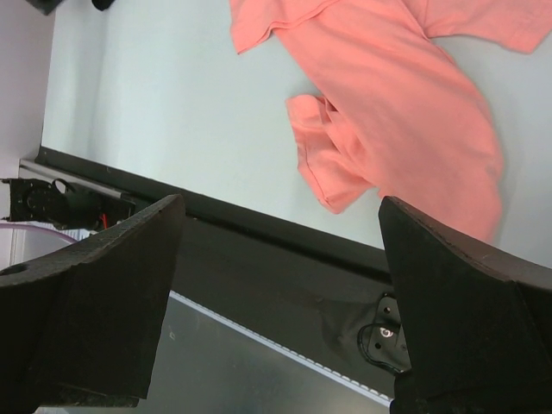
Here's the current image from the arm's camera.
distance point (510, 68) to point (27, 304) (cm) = 39.5
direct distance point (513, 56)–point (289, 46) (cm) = 24.9
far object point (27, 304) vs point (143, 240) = point (143, 240)
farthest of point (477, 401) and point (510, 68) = point (510, 68)
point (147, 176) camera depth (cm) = 54.7
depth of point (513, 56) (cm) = 31.4
